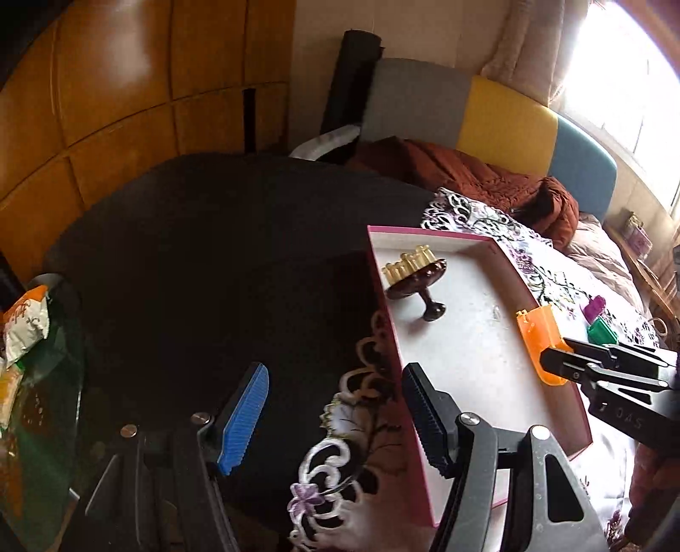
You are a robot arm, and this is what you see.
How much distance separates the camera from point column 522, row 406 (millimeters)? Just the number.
182

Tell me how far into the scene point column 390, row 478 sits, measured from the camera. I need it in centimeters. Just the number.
14.9

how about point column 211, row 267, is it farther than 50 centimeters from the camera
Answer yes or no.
no

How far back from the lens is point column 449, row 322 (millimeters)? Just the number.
245

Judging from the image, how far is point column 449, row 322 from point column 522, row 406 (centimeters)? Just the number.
11.7

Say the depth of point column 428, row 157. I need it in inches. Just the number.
26.4

